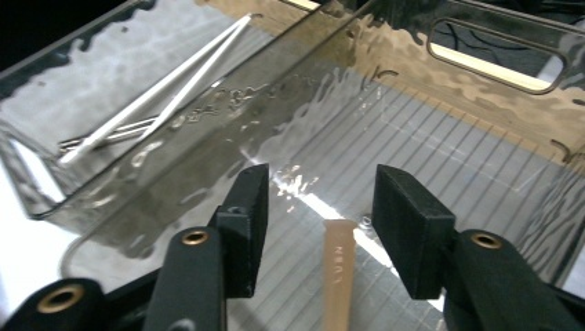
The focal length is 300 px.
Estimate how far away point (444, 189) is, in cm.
19.9
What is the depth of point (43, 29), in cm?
42.8
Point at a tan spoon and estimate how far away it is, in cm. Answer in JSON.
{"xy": [340, 242], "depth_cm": 18.9}
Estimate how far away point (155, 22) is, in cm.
28.0
